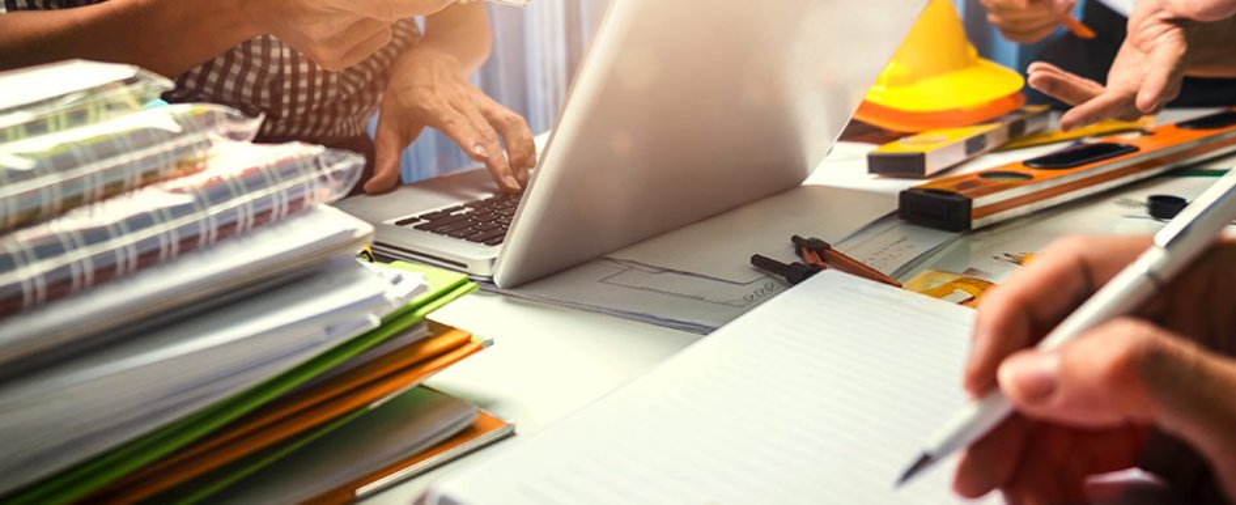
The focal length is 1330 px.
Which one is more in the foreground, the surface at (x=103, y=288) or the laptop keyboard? The surface at (x=103, y=288)
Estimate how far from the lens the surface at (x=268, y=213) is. Around 77.6 centimeters
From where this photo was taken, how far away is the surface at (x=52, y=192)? Around 72.3 centimeters
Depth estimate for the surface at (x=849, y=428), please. Around 73.1 centimeters
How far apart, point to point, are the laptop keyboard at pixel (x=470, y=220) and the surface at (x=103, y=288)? Around 43.5 centimeters
